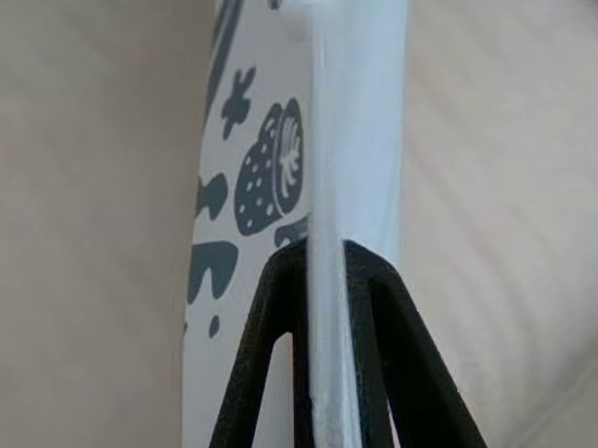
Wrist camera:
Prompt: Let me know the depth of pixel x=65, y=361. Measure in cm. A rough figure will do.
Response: 16

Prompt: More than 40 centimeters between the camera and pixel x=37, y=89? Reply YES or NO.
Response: NO

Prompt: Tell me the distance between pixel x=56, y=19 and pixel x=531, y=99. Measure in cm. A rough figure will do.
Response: 13

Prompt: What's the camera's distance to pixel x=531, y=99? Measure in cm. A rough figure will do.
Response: 24

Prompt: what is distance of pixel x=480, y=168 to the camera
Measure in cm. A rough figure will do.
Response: 22

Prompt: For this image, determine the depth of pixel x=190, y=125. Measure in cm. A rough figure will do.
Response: 20

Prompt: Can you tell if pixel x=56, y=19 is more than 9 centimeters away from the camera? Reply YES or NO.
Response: YES

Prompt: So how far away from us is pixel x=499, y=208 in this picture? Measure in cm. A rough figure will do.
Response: 22

